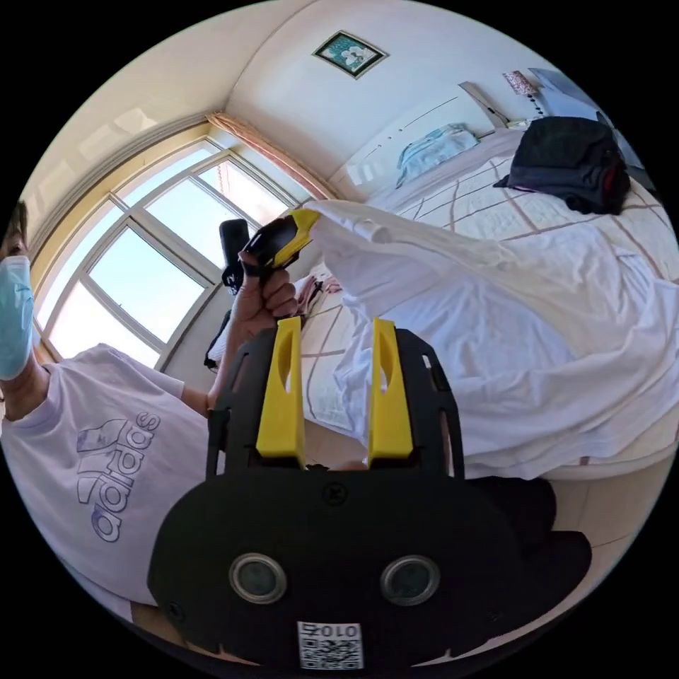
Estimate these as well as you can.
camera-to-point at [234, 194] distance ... 1.63 m.
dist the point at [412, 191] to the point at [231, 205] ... 1.72 m.
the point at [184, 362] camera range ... 1.15 m.
